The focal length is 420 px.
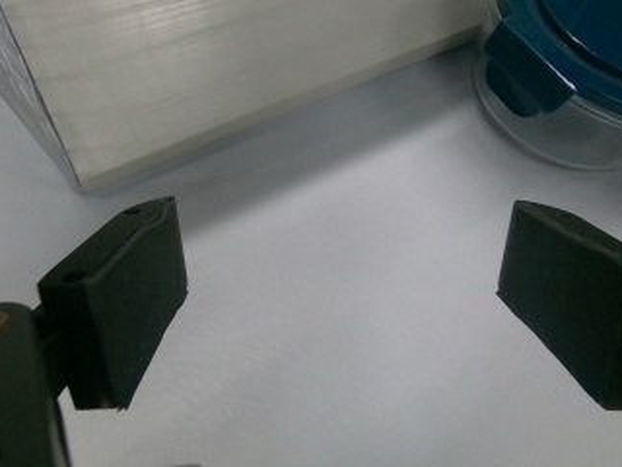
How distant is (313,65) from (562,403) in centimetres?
21.6

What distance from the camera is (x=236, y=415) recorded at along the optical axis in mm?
178

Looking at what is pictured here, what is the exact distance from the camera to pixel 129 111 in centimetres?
21.7

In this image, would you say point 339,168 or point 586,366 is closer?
point 586,366

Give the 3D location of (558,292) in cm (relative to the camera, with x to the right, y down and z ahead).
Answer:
(5.2, 1.3, 8.8)

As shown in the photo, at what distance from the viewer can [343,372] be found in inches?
7.46

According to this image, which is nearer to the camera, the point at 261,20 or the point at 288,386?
the point at 288,386

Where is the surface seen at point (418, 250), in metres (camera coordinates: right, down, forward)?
(0.056, 0.009, 0.220)

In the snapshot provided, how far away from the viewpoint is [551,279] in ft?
0.29

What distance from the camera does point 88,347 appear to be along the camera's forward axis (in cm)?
7.3

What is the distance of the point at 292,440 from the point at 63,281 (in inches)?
5.35

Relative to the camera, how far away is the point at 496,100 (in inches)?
10.06

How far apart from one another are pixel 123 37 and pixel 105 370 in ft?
0.73

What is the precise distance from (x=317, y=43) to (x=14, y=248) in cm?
19.3

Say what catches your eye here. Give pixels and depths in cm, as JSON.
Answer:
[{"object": "lid", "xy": [621, 59], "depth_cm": 19.2}]

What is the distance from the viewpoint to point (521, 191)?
24.2cm

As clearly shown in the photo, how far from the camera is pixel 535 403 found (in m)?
0.19

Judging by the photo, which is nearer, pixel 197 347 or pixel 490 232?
pixel 197 347
